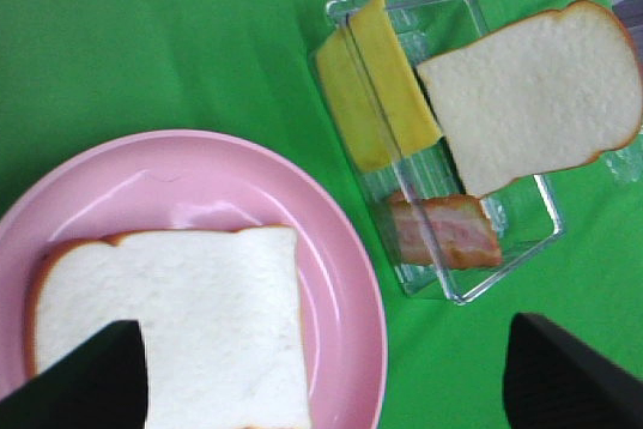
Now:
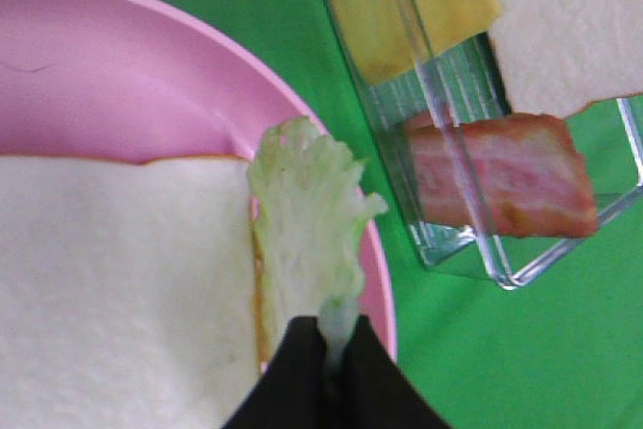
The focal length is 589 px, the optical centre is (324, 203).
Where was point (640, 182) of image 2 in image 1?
[555, 231]
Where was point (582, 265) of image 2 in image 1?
[523, 293]
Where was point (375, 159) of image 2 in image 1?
[369, 222]
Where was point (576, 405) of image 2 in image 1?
hidden
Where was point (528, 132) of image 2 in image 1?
[461, 205]
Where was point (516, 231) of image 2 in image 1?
[460, 266]
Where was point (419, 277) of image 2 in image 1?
[403, 302]
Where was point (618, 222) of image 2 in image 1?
[551, 261]
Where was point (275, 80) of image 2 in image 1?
[308, 179]
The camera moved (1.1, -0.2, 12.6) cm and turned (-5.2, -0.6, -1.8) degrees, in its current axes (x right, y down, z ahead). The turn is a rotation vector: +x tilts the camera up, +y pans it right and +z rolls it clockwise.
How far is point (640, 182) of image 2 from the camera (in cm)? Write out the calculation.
In image 1: (555, 231)
Lens distortion: small
With the camera's turn undone = (555, 231) rotated by (5.2, 0.6, 1.8) degrees = (562, 185)
Shift in x = 562 - 640 = -78 px
Pixels from centre = 562 - 324 = 238 px
Depth = (focal length * move right - pixels from centre * move ahead) / shift = (589 * 1.1 - 238 * 12.6) / (-78) = (647.9 - 2998.8) / (-78) = -2350.9 / (-78) = 30.1 cm
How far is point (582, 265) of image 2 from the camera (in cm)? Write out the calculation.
In image 1: (523, 293)
Lens distortion: small
With the camera's turn undone = (523, 293) rotated by (5.2, 0.6, 1.8) degrees = (526, 245)
Shift in x = 526 - 582 = -56 px
Pixels from centre = 526 - 324 = 202 px
Depth = (focal length * move right - pixels from centre * move ahead) / shift = (589 * 1.1 - 202 * 12.6) / (-56) = (647.9 - 2545.2) / (-56) = -1897.3 / (-56) = 33.9 cm
